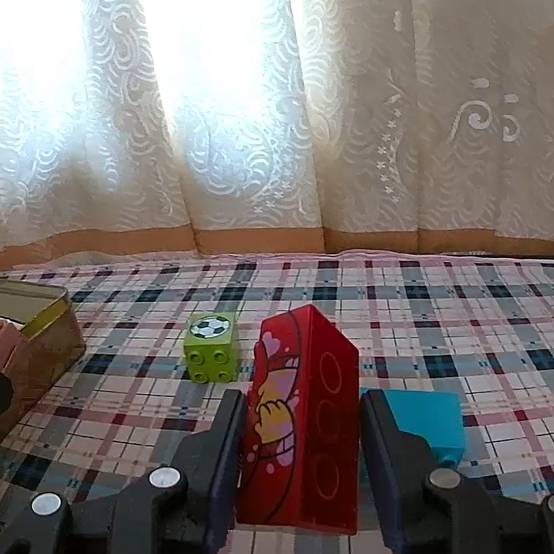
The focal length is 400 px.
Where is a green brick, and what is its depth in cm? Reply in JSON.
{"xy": [213, 348], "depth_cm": 24.6}
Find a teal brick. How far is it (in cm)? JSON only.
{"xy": [431, 426], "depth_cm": 17.5}
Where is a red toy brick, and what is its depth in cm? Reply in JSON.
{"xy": [303, 423], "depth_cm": 9.7}
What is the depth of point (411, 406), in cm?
18.8
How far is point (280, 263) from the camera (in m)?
0.41
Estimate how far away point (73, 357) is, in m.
0.28
